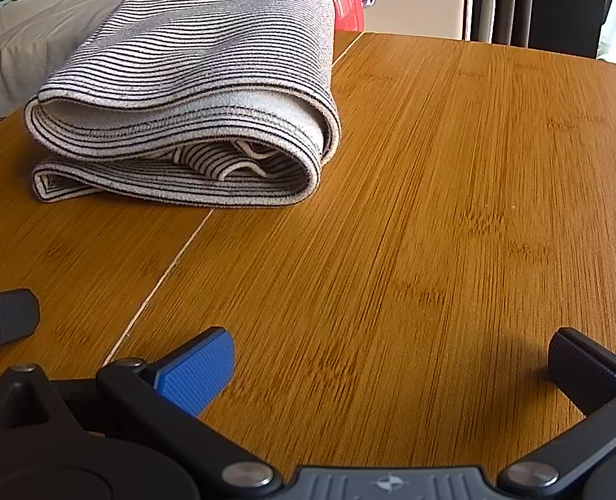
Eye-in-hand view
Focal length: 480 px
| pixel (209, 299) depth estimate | 0.184 meters. |
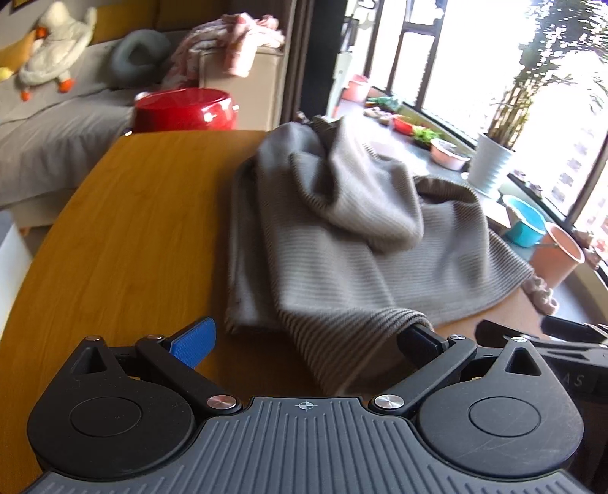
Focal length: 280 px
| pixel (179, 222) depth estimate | 0.261 meters. |
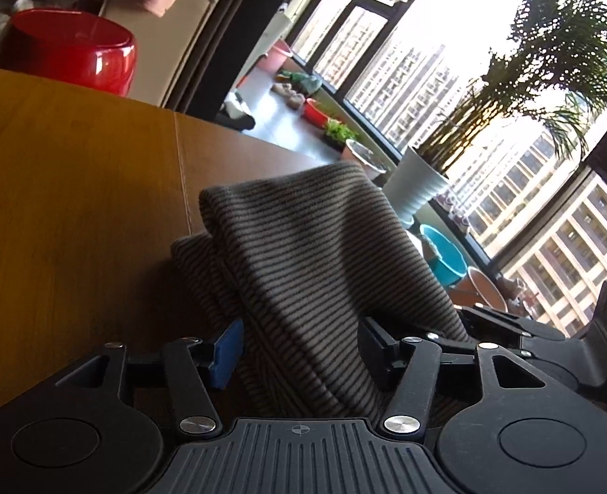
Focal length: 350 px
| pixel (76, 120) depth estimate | 0.265 meters. |
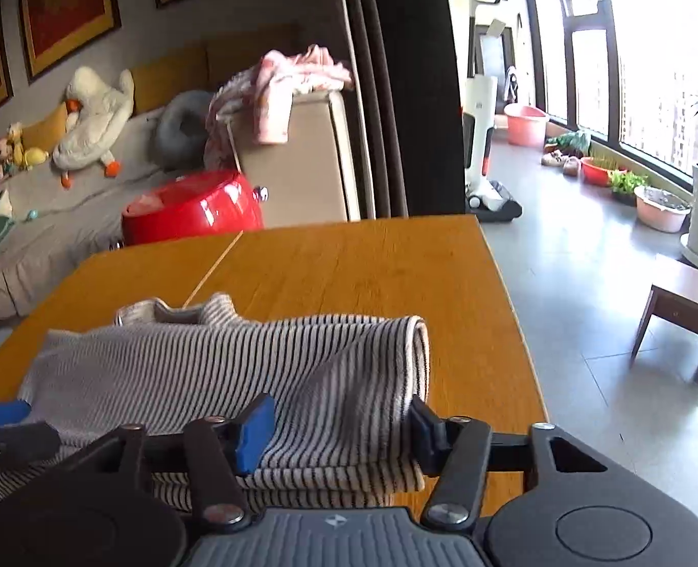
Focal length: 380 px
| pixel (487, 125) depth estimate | 1.507 meters. |
